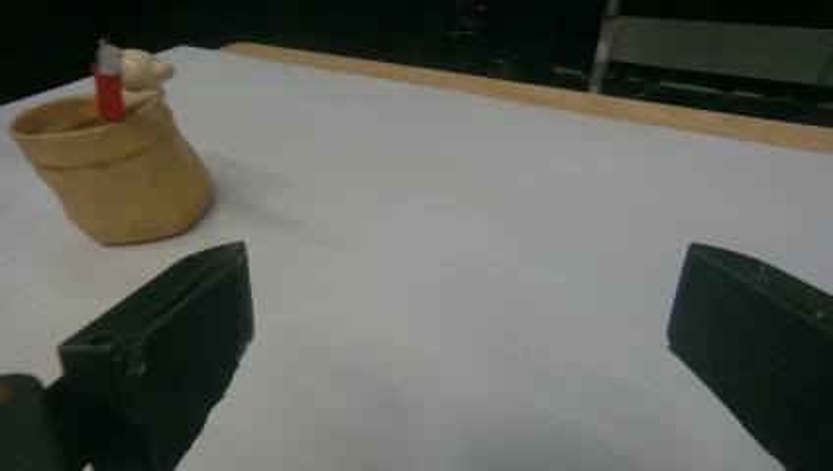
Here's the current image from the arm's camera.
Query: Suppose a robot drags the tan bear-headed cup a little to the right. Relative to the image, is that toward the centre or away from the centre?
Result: Toward the centre.
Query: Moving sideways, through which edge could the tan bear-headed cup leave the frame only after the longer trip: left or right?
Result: Right.
